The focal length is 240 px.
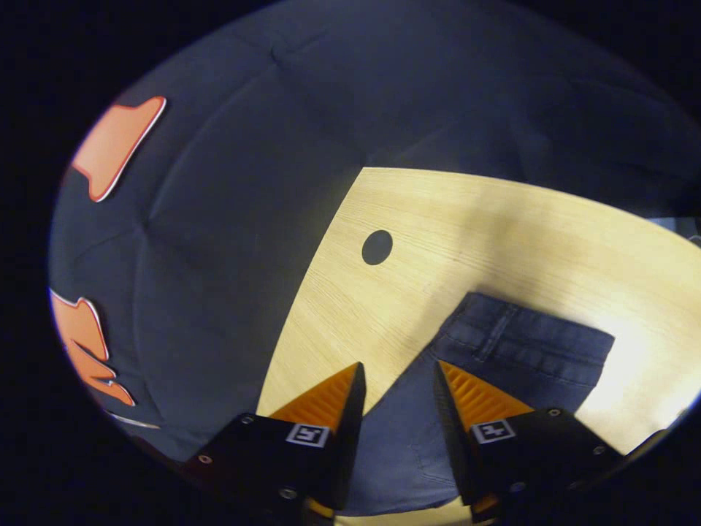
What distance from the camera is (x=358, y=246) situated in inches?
13.76

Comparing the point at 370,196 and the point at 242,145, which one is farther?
the point at 370,196

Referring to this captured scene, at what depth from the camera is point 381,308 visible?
0.29 m

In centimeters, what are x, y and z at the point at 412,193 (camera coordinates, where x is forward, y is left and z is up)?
(31.1, -8.6, 11.4)

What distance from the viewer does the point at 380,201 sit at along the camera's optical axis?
349 mm

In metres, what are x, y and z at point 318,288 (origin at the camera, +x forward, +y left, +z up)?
(0.389, 0.056, -0.049)

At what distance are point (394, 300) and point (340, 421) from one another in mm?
211

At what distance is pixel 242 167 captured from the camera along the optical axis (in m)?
0.27

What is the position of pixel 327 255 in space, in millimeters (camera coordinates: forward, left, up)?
(395, 39, 15)

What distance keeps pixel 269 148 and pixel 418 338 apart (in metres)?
0.34

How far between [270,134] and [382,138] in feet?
0.69

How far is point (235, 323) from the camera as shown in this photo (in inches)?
14.87

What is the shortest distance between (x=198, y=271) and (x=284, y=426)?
31.1cm

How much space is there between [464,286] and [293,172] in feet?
0.96

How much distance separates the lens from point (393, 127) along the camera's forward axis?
1.201 feet

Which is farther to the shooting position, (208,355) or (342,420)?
(208,355)

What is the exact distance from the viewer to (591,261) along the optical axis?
0.430ft

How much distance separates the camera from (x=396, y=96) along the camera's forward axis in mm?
320

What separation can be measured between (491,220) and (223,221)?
345mm

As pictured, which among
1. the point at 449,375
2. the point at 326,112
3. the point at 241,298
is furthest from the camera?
the point at 241,298

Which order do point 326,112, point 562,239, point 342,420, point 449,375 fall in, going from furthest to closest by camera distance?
1. point 326,112
2. point 562,239
3. point 449,375
4. point 342,420

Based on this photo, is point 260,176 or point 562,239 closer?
point 562,239

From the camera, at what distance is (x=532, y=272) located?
0.18 meters
